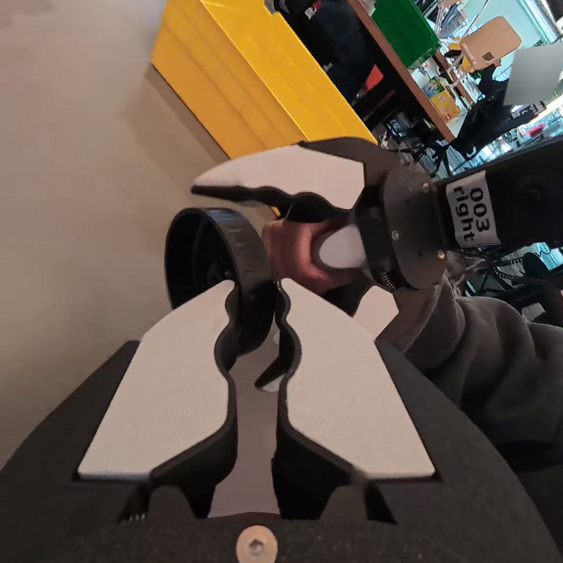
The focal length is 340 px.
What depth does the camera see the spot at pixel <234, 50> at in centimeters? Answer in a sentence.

I'd say 39.4 centimetres.

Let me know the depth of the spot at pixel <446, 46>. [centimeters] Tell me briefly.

Approximately 275.6 centimetres.

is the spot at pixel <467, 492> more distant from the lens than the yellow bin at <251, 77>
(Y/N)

N.

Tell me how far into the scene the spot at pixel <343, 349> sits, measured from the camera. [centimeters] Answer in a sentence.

The spot at pixel <343, 349> sits about 9.2 centimetres away.

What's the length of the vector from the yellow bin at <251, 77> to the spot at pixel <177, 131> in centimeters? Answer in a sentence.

I'd say 10.5 centimetres.

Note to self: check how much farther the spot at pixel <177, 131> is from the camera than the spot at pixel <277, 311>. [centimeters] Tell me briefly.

Around 30.1 centimetres deeper.

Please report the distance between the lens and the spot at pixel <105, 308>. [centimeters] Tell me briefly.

25.9 centimetres from the camera.

